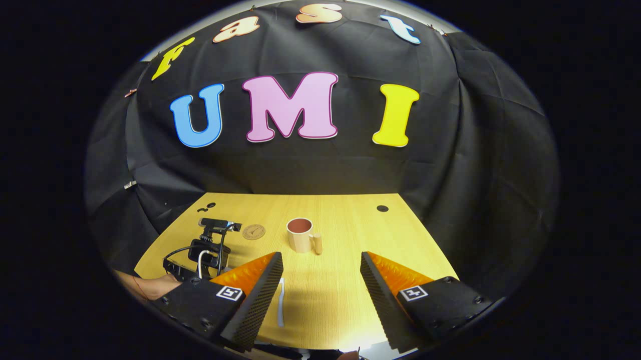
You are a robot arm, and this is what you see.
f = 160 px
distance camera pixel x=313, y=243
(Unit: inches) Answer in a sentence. The depth of pixel x=313, y=243 is 18.0 inches.
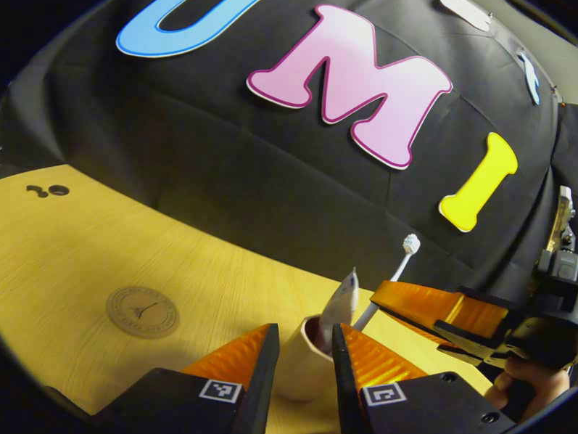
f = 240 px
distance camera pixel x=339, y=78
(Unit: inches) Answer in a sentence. The depth of pixel x=339, y=78 is 13.5 inches.
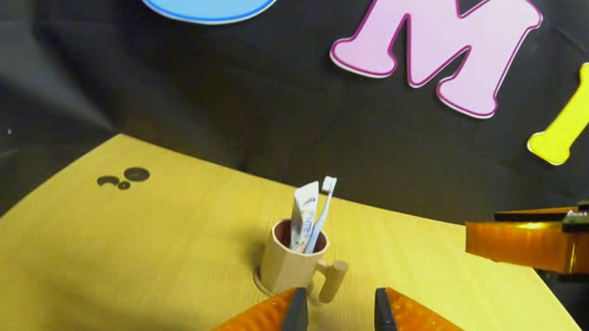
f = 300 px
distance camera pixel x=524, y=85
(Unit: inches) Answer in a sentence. The depth of pixel x=524, y=85 is 17.7 inches.
